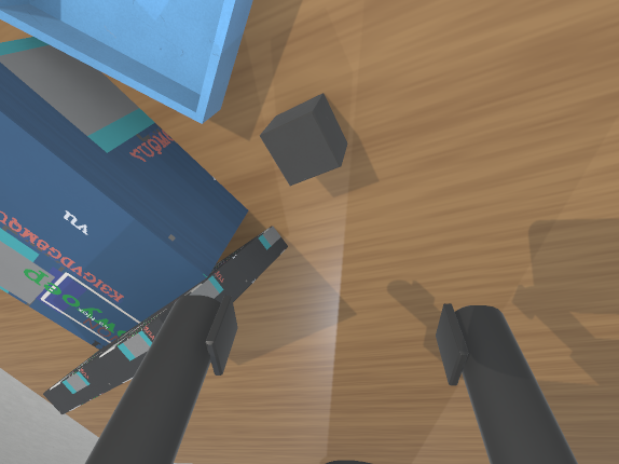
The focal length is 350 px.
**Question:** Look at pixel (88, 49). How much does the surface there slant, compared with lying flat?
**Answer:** 89°

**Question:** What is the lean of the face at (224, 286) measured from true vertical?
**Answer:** 0°

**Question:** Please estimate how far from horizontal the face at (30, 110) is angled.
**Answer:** 90°

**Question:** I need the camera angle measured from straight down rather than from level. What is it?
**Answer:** 39°

